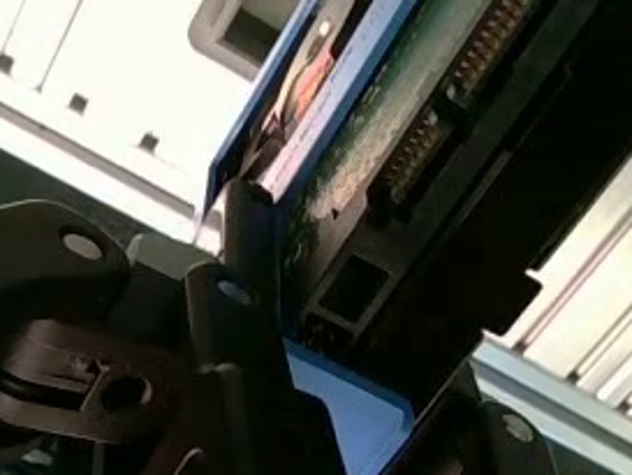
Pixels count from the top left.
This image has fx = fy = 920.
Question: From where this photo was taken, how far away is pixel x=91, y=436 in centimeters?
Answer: About 10.8 cm from the camera.

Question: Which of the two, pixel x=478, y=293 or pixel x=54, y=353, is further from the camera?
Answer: Pixel x=478, y=293, by depth.

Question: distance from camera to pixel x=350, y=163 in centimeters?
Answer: 15.3 cm.

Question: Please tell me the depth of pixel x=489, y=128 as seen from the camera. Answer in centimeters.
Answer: 13.2 cm or so.

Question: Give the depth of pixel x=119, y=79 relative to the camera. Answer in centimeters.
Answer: 45.9 cm.

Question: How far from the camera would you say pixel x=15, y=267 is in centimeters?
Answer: 10.0 cm, roughly.

